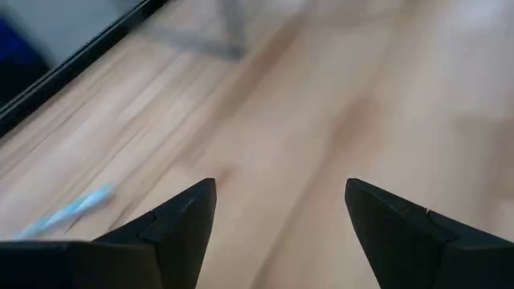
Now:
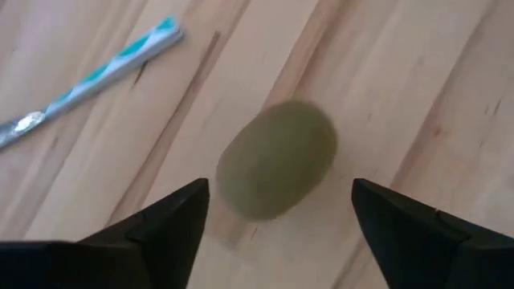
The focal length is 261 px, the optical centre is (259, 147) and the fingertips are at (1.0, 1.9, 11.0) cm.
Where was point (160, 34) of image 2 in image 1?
[96, 197]
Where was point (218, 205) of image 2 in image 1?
out of view
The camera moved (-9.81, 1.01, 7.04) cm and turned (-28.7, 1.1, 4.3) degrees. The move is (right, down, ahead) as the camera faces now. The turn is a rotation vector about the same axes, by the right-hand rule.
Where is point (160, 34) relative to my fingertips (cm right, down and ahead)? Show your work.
Match in image 1: (96, 197)
Lens distortion: small
Corrected for the turn = (96, 197) rotated by (28.7, -1.1, -4.3) degrees = (85, 76)
Parallax in x = 85 - 160 = -75 px
Pixels from centre = 85 - 259 = -174 px
Depth = (focal length * move right - pixels from centre * move ahead) / parallax = (261 * (-9.81) - (-174) * 7.04) / (-75) = (-2560.41 - (-1224.96)) / (-75) = -1335.45 / (-75) = 17.8 cm
Right of the camera = (x - centre x) * depth / focal length = (160 - 259) * 17.8 / 261 = -6.8 cm
Down from the camera = (y - centre y) * depth / focal length = (34 - 147) * 17.8 / 261 = -7.7 cm
Offset = (right, down, depth) - fingertips = (-6.8, -7.7, 17.8) - (1.0, 1.9, 11.0) = (-7.8, -9.6, 6.8) cm
If I closed now, would that point be between the fingertips? no
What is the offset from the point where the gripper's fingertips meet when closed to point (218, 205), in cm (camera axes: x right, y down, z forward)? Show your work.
Match in image 1: out of view, so can't triangulate
Estimated depth ≈ 17.1 cm
Right of the camera = (x - centre x) * depth / focal length = (218 - 259) * 17.1 / 261 = -2.7 cm
Down from the camera = (y - centre y) * depth / focal length = (205 - 147) * 17.1 / 261 = 3.8 cm
Offset = (right, down, depth) - fingertips = (-2.7, 3.8, 17.1) - (1.0, 1.9, 11.0) = (-3.7, 1.9, 6.1) cm
If I closed now, would that point be between the fingertips? no
